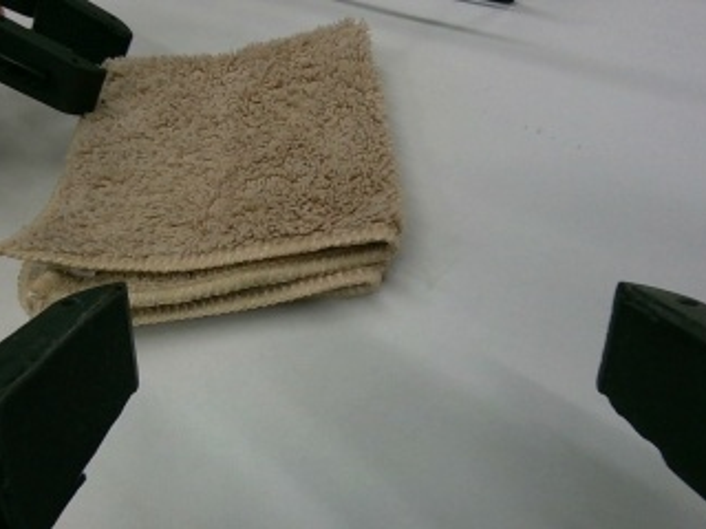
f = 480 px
<question>How far off is the spot at pixel 243,73 from whoever took this picture in inches? Tell me briefly.</question>
<answer>Somewhere near 7.8 inches.</answer>
<question>How far off is the spot at pixel 413,415 from whoever took this picture in inches? Tell me briefly.</question>
<answer>Somewhere near 5.0 inches.</answer>
<question>How far off is the spot at pixel 133,477 from whoever took this picture in inches? Tell me briefly.</question>
<answer>Somewhere near 5.0 inches.</answer>
<question>How far off is the spot at pixel 629,195 from whoever took this picture in inches? Tell me briefly.</question>
<answer>Somewhere near 6.1 inches.</answer>
<question>How far off is the spot at pixel 409,247 from whoever took this picture in inches? Tell me briefly.</question>
<answer>Somewhere near 6.2 inches.</answer>
<question>How far off is the spot at pixel 548,76 from whoever took this picture in inches? Tell me briefly.</question>
<answer>Somewhere near 7.6 inches.</answer>
<question>I'd like the distance from the camera to the spot at pixel 245,91. In inches, please. Tell me briefly.</question>
<answer>I'd say 7.5 inches.</answer>
<question>Please compute the straight-line distance between the spot at pixel 245,91 and the spot at pixel 629,195. In inches, please. Tell me briefly.</question>
<answer>Roughly 5.6 inches.</answer>
